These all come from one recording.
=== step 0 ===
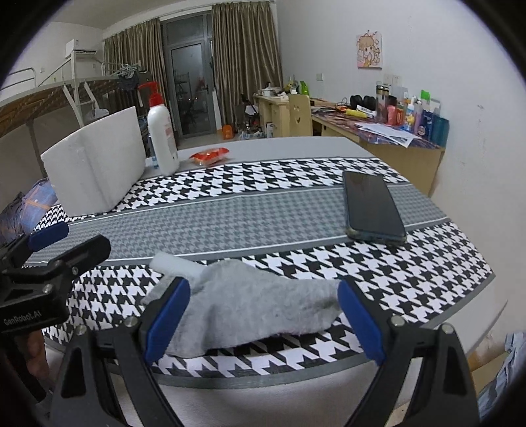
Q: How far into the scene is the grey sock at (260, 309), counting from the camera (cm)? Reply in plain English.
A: Around 13.0 cm.
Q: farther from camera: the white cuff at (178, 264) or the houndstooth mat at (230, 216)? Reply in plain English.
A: the houndstooth mat
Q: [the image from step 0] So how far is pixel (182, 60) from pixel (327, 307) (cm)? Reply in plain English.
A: Somewhere around 416.7 cm.
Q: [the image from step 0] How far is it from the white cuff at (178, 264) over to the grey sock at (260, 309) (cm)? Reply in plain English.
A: Straight line: 9.2 cm.
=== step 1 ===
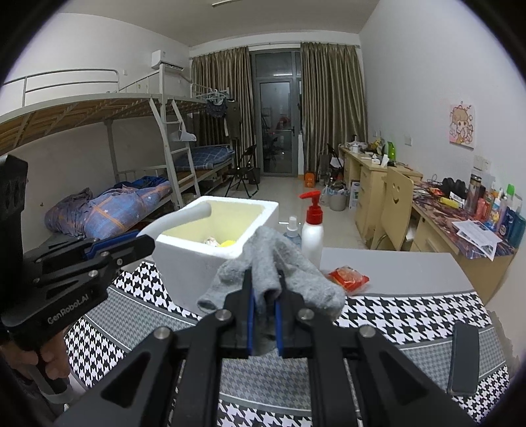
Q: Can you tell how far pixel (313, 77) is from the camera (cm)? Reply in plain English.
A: Roughly 276.4 cm from the viewpoint.
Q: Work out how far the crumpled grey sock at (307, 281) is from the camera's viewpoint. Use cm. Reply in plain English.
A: I'd say 10.3 cm.
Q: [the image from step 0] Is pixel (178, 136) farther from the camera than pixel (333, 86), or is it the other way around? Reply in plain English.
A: Looks like pixel (178, 136).
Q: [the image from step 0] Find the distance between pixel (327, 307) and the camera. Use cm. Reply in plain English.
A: The depth is 13.1 cm.
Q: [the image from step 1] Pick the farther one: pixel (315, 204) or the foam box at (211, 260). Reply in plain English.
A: It would be pixel (315, 204).
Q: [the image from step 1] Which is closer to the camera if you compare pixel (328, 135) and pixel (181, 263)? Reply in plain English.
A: Looks like pixel (181, 263).
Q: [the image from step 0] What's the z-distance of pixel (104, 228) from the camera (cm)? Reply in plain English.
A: About 24.7 cm from the camera.
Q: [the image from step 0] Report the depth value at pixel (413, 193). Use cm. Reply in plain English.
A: Looks like 28.0 cm.
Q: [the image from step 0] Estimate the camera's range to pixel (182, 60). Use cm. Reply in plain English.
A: Roughly 254.6 cm.
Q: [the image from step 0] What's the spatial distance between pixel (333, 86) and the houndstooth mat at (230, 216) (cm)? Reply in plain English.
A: Around 191.2 cm.
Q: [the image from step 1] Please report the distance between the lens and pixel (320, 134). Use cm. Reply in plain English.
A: About 320.3 cm from the camera.
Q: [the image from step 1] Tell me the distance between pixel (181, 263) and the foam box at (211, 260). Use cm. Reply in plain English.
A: 5.9 cm or so.
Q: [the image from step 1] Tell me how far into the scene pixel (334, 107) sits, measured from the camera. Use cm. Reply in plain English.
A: 294.0 cm from the camera.
